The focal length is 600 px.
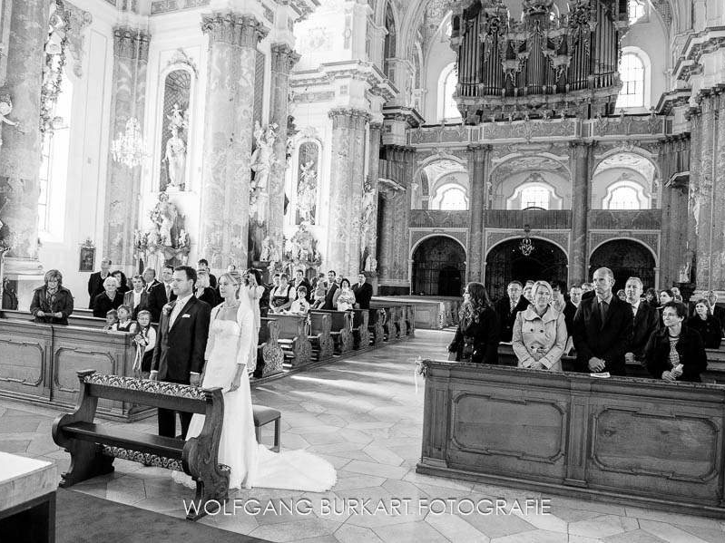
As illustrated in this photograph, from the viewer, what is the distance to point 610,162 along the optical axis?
93.0 feet

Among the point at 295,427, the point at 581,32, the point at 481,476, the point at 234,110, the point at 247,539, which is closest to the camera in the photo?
the point at 247,539

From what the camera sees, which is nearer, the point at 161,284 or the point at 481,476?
the point at 481,476

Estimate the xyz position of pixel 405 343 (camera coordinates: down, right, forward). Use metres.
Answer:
(1.91, 1.13, 15.86)

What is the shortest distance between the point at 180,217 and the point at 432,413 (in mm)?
9482

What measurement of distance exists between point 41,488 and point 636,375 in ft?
19.2

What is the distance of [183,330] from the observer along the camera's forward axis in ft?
16.9

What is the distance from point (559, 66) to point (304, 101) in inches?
430

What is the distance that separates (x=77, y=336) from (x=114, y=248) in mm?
6956

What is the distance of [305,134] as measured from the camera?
21077 millimetres

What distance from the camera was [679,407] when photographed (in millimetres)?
4550

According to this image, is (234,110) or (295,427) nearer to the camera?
(295,427)

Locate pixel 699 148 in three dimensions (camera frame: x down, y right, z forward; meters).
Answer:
(-3.75, 10.22, 18.06)

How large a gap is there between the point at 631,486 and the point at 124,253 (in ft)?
38.8

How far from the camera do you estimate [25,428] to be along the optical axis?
6172mm

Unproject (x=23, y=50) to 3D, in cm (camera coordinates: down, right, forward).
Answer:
(-385, -590, 1041)

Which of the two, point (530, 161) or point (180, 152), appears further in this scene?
point (530, 161)

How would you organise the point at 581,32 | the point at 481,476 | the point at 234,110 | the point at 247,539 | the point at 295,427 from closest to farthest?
the point at 247,539 < the point at 481,476 < the point at 295,427 < the point at 234,110 < the point at 581,32

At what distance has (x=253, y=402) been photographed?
26.1 ft

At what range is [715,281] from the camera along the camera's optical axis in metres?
15.7

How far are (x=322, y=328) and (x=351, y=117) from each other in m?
11.1

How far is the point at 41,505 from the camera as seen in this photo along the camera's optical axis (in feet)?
7.63

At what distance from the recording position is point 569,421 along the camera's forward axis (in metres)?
4.82
